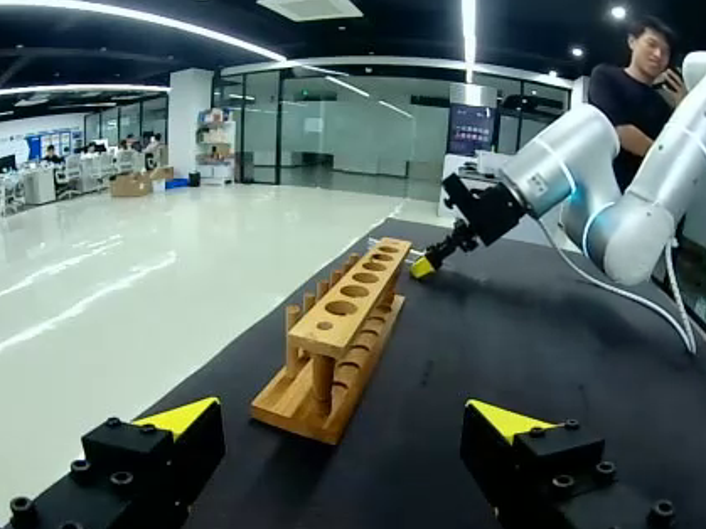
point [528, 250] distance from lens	0.79 metres
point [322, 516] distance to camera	0.17 metres
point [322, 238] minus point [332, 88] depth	-1.81 metres
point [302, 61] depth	5.24 metres
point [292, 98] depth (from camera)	5.44 metres
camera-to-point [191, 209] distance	4.55 metres
